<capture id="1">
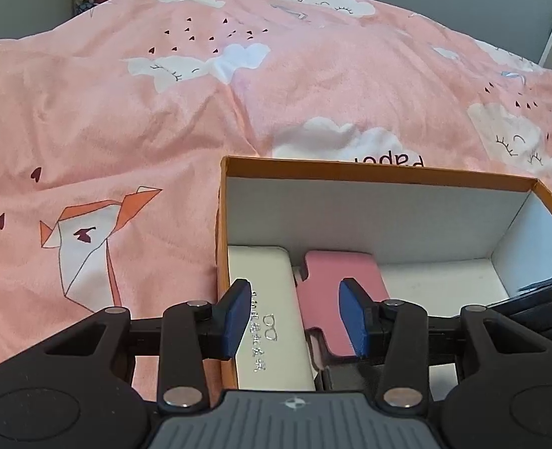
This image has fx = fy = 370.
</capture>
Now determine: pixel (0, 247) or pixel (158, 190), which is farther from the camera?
Pixel (158, 190)
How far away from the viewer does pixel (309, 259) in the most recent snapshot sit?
0.311 m
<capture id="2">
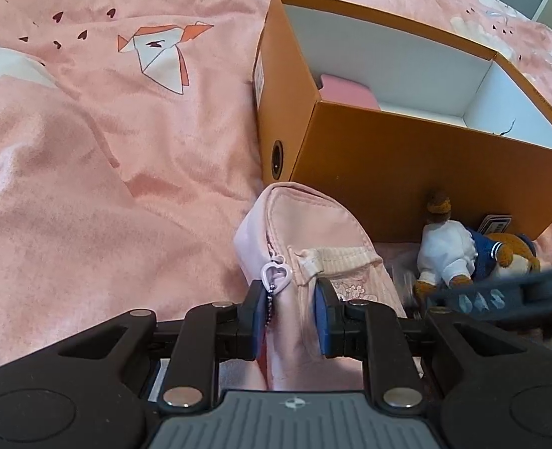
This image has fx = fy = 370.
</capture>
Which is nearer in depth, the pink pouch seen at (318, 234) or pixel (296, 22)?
The pink pouch seen at (318, 234)
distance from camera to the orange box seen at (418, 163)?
0.225 m
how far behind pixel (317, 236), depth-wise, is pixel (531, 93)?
0.172 m
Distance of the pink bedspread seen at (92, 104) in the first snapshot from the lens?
0.355 m
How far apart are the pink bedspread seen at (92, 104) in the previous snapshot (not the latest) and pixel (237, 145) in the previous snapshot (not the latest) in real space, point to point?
0.168 m
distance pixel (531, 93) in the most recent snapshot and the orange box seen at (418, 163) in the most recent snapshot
0.254 m
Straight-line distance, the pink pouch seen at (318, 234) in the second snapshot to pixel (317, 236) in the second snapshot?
0.002 m
